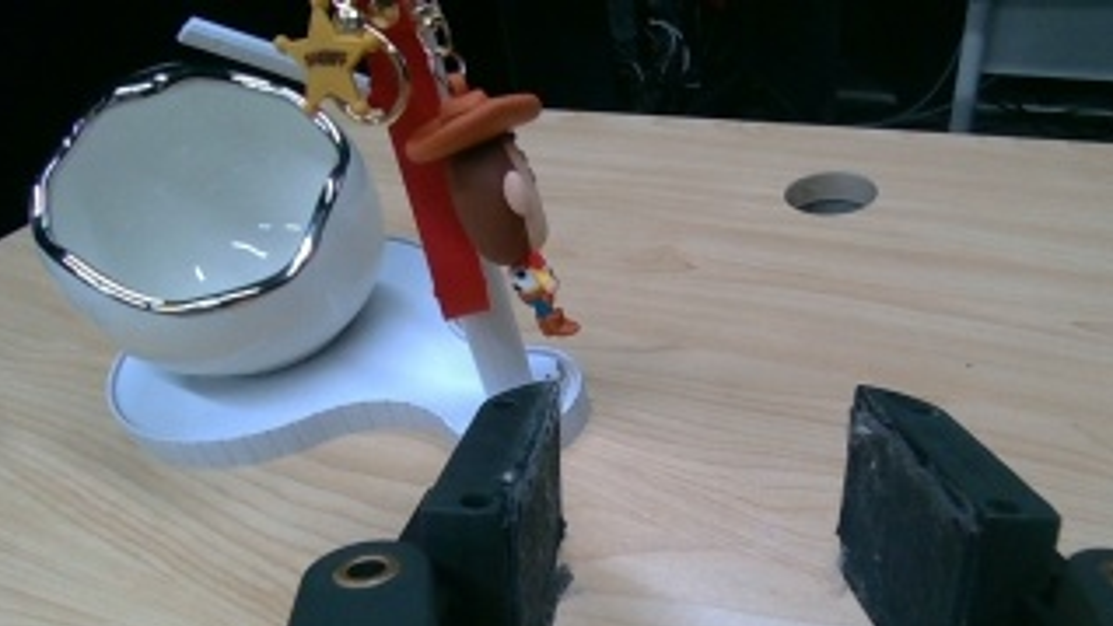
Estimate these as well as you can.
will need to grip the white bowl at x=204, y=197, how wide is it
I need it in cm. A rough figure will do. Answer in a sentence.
For the white bowl at x=204, y=197, the width is 13 centimeters.
